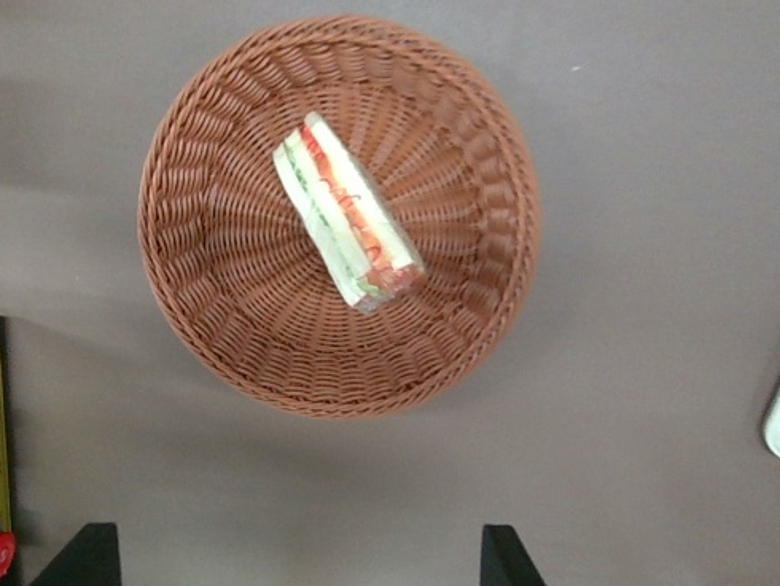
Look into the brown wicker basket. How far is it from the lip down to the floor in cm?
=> 4.2
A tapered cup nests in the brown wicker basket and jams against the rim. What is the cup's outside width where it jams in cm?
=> 27.4
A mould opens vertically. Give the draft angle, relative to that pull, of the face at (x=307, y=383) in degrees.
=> 32
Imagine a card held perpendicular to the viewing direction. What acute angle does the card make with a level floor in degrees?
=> 15
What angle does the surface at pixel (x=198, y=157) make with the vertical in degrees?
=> 30
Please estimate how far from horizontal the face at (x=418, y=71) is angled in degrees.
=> 65
